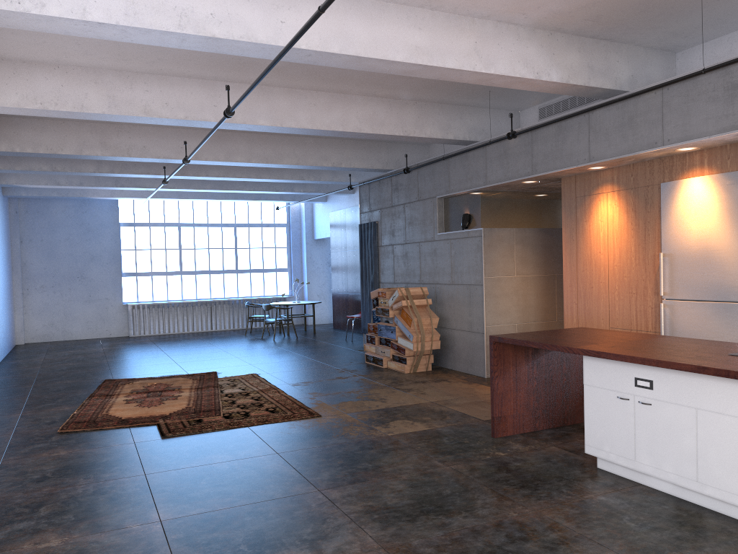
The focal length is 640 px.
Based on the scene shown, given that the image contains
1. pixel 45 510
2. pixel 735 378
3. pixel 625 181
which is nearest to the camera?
pixel 735 378

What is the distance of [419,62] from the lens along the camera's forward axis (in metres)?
5.81

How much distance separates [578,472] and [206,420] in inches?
158

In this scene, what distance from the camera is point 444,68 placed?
19.6 ft

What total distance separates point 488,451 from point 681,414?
71.4 inches

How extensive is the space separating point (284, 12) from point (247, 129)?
127 inches

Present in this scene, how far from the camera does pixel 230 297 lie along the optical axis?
1818 cm

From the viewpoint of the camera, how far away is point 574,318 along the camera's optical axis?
8.16 m

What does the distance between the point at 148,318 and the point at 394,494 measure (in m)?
14.0

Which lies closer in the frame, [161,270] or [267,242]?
[161,270]

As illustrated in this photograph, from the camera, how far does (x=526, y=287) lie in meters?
9.44

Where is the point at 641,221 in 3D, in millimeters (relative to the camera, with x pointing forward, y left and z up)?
(7127, -2742, 780)

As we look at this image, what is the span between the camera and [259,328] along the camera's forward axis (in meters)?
18.0

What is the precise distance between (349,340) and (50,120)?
7.30 meters

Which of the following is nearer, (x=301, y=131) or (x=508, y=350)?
(x=508, y=350)

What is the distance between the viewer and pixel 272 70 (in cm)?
747

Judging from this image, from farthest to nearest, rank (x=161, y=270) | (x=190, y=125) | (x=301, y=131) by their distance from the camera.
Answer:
(x=161, y=270) > (x=301, y=131) > (x=190, y=125)

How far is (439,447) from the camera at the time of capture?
5.72 m

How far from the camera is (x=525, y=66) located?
20.8 feet

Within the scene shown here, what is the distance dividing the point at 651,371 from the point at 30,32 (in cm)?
631

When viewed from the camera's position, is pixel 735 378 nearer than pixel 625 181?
Yes

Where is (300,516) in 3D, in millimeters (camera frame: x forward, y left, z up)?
(4212, 632, -1489)

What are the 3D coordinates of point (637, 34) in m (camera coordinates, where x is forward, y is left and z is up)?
(6.66, -2.51, 2.67)
